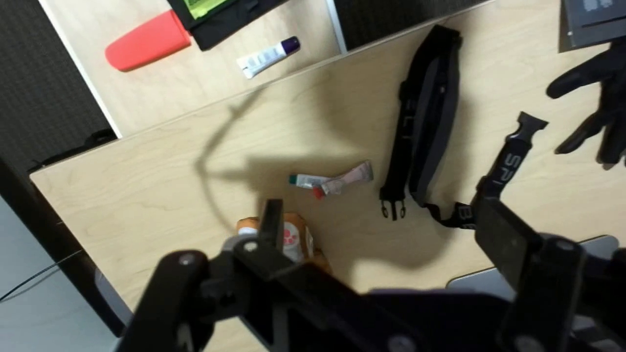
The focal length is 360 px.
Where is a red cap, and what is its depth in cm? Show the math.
Pixel: (159, 37)
Edge pixels: (109, 62), (182, 26)
Size in the image = √((182 - 109)² + (62 - 26)²) = 81 px
Actual size ≈ 10.7 cm
Distance from the camera = focal length · actual size / size in the image = 360 · 10.7 / 81 = 47.6 cm
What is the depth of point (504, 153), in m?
0.45
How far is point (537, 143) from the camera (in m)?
0.45
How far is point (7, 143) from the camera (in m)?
1.22
